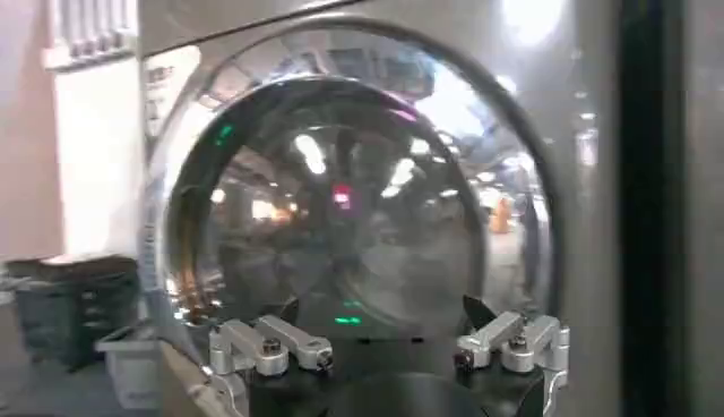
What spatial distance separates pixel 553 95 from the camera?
1.229 feet

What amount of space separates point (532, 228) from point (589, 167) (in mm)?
83

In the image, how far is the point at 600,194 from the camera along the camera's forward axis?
37.4cm

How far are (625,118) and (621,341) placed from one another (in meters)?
0.227

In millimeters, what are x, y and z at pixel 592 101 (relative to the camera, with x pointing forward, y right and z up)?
(369, 225, 113)

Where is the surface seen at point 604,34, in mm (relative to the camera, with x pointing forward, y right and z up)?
(360, 232, 176)

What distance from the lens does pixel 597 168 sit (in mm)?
373

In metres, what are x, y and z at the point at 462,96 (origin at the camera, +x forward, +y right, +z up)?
(0.358, 0.092, 0.113)

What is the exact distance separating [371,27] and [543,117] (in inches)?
8.14

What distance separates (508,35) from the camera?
379 mm

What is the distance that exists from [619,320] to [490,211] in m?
0.177

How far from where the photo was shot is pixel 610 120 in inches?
14.50

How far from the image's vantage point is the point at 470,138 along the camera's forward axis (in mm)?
355

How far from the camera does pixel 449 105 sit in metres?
0.357

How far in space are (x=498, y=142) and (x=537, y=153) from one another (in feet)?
0.169

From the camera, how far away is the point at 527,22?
37.4 centimetres

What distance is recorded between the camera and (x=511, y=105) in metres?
0.368

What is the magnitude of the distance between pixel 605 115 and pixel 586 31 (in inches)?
3.29
